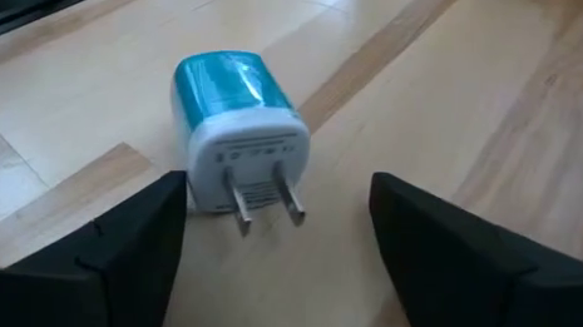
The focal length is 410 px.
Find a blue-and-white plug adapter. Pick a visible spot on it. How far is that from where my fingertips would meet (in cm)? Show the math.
Where the fingertips would meet: at (280, 189), depth ≈ 10.9 cm
Blue-and-white plug adapter: at (245, 134), depth ≈ 8.9 cm
Forward = object depth - fingertip depth = 8.9 - 10.9 = -2.0 cm
Right of the fingertips ≈ -1.0 cm
Down from the fingertips ≈ -1.5 cm
Total distance = sqrt(forward^2 + right^2 + down^2) = sqrt((-2.0)^2 + (-1.0)^2 + (-1.5)^2) = 2.7 cm
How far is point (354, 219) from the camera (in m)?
0.107
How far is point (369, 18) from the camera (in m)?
0.183
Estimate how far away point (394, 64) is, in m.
0.157
